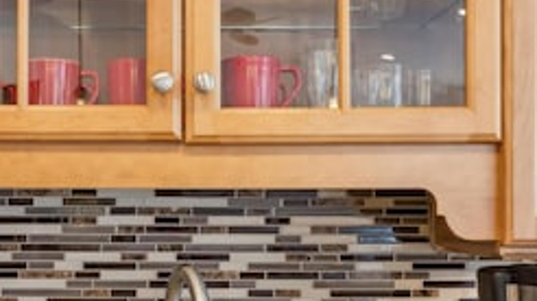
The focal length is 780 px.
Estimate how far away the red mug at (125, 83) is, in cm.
116.8
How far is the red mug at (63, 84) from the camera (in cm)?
117.4
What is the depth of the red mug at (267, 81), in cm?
116.6
